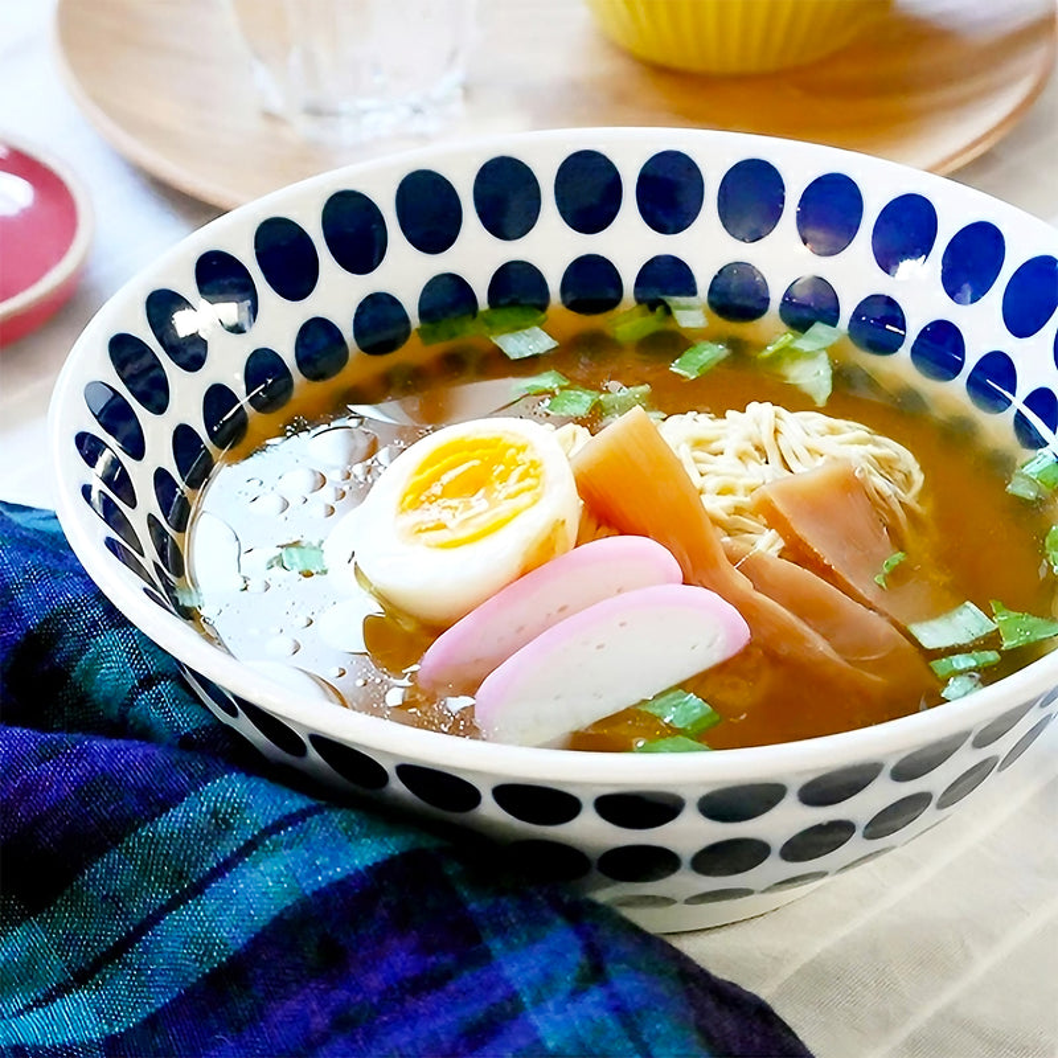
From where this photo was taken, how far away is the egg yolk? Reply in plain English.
Roughly 434 mm from the viewpoint.

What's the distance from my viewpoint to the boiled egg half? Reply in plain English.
425 mm.

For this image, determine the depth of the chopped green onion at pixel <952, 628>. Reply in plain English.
It's 415 mm away.

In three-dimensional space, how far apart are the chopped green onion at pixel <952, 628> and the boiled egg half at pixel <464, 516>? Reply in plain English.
99 mm

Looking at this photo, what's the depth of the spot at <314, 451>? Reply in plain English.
Roughly 460 mm from the viewpoint.

